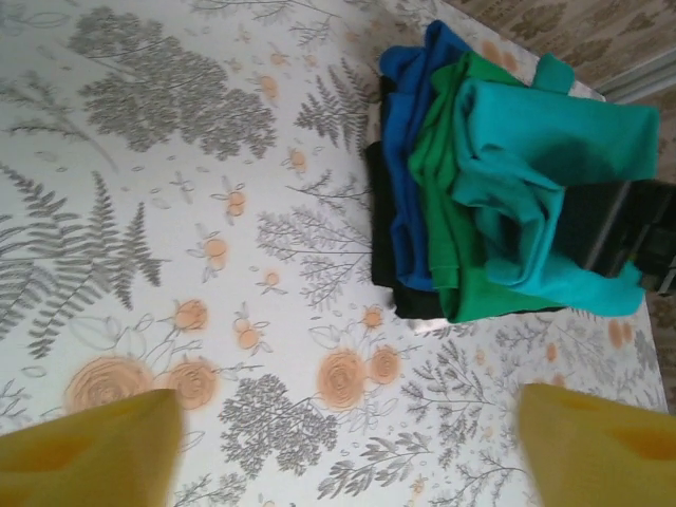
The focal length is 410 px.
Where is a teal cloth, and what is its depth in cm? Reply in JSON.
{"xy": [526, 143], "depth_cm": 27.6}
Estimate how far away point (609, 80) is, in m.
0.717
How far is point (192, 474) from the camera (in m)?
0.227
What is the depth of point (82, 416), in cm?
7.7
